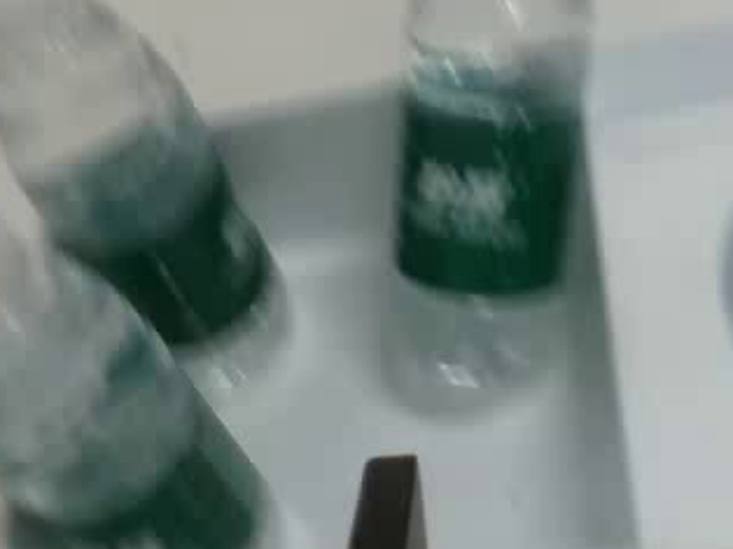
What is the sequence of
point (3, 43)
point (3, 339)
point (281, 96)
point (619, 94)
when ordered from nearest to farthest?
point (3, 339) → point (3, 43) → point (619, 94) → point (281, 96)

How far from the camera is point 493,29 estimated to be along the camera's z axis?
419 millimetres

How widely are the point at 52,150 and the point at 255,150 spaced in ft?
0.306

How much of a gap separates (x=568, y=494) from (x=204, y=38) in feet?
0.978

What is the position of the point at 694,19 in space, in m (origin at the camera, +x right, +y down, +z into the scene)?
(0.134, -0.104, 0.571)

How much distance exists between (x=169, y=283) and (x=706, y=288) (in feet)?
0.581

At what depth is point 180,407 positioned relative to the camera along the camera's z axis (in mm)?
418

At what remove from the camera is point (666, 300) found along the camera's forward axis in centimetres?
41.6

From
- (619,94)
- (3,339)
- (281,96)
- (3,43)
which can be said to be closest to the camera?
(3,339)

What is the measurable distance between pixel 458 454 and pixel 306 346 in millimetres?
79

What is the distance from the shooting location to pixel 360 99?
49.4 centimetres

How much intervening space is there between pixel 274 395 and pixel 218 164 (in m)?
0.086

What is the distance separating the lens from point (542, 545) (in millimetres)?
443

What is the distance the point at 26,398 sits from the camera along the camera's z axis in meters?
0.378

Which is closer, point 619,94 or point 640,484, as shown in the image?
point 640,484

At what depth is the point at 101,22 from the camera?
44.1 cm

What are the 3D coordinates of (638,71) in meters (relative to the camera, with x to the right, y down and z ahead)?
(0.093, -0.070, 0.482)

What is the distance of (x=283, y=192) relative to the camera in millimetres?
530

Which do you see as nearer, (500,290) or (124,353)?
(124,353)

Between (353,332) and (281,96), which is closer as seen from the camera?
(353,332)

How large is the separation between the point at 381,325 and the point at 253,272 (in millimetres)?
51

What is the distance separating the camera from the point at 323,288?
1.759ft

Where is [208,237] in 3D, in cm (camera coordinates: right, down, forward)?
(-5.2, -1.2, 48.0)
